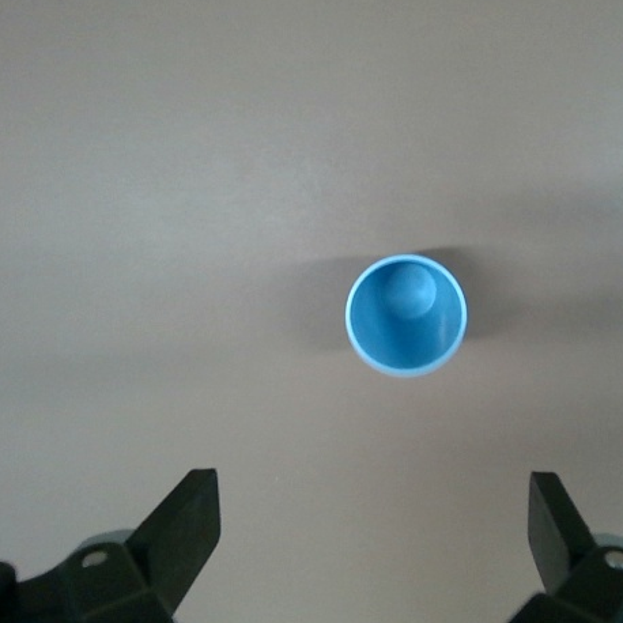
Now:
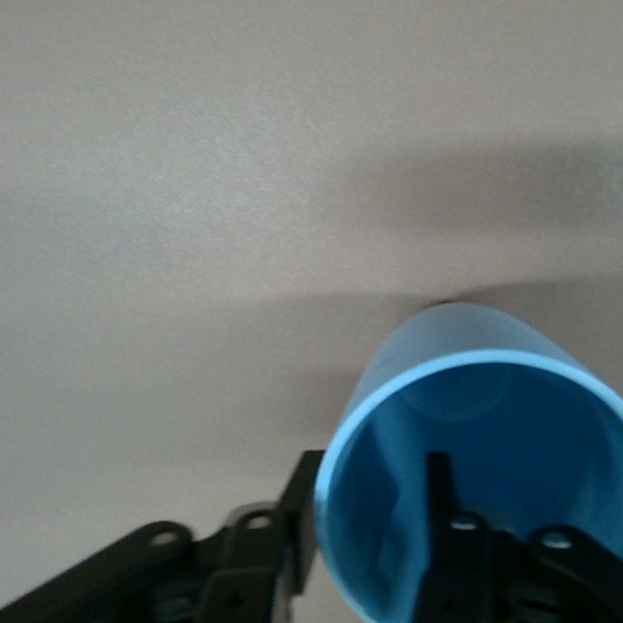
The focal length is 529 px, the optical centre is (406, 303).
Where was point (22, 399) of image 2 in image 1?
[190, 316]
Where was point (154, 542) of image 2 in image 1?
on the gripper
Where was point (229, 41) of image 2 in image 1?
[295, 140]
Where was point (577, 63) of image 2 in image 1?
[457, 144]
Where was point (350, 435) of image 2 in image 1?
[354, 292]
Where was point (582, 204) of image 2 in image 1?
[465, 210]
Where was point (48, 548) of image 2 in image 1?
[199, 398]
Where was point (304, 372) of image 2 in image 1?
[332, 298]
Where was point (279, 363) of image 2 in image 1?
[319, 294]
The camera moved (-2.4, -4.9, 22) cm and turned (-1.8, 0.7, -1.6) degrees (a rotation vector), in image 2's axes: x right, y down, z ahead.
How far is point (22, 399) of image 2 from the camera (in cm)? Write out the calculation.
Match in image 1: (190, 316)
Lens distortion: small
Corrected for the turn = (190, 316) rotated by (1.8, -0.7, 1.6) degrees = (182, 293)
Disparity in x = 182 - 22 = 160 px
Pixels from centre = 182 - 406 = -224 px
Depth = (focal length * move right - pixels from centre * move ahead) / disparity = (529 * (-2.4) - (-224) * 22) / 160 = (-1269.6 - (-4928)) / 160 = 3658.4 / 160 = 22.9 cm
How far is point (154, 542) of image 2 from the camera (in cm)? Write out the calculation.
Match in image 1: it moves with the camera, so can't triangulate
Depth: about 10.8 cm
